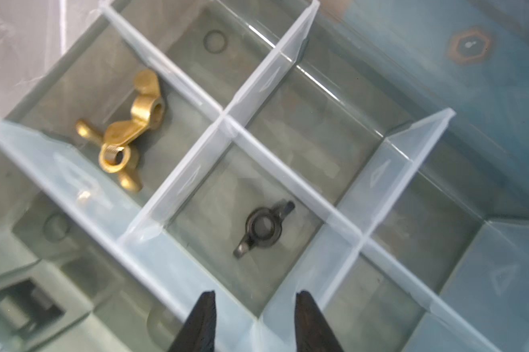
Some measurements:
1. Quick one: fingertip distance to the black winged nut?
0.063 m.
